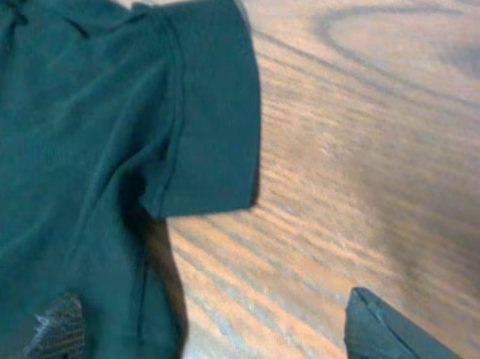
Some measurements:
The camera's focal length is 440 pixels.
- lateral offset of the dark cloth at (32, 128) from the gripper fingers (centimetres)? Digits only. Positive means right.
= -16
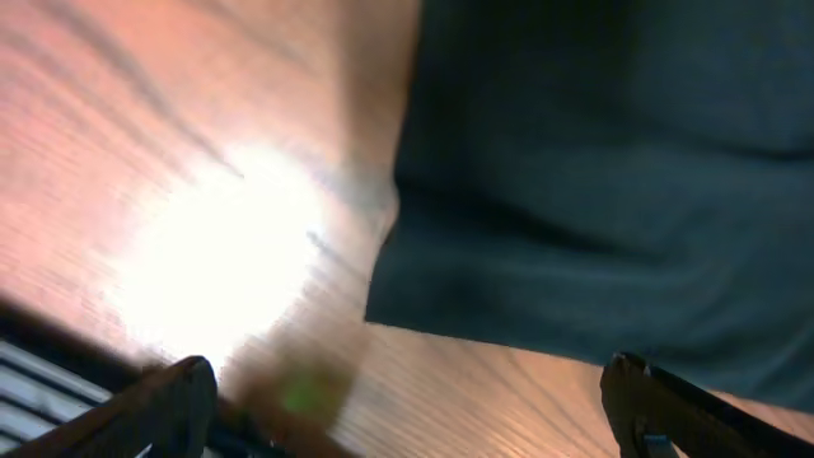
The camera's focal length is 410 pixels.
- lateral offset of the black fabric at (603, 234) from the gripper fingers (centimetres)? Digits only. Positive means right.
= 12
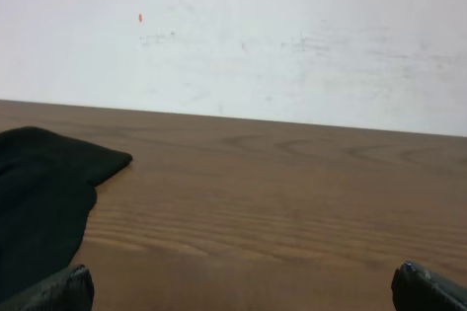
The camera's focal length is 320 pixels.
- lateral offset of the black fabric at (12, 195) from the gripper fingers (centimetres)? Digits only. Positive means right.
= -27
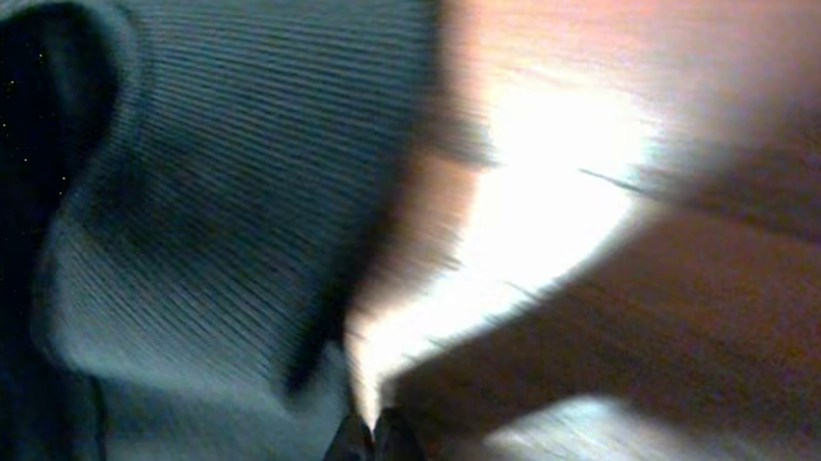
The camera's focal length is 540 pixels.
- lateral offset of the dark knit cloth at (130, 120) from the gripper fingers (centimetres)? Digits only. Positive means right.
= -5
